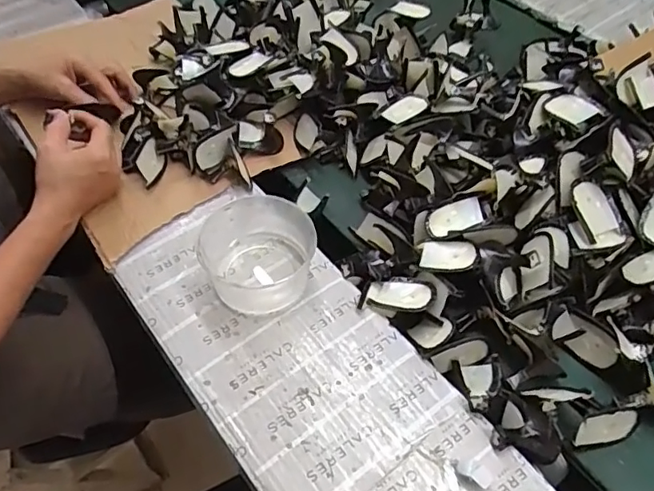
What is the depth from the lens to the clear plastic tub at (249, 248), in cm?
58.3
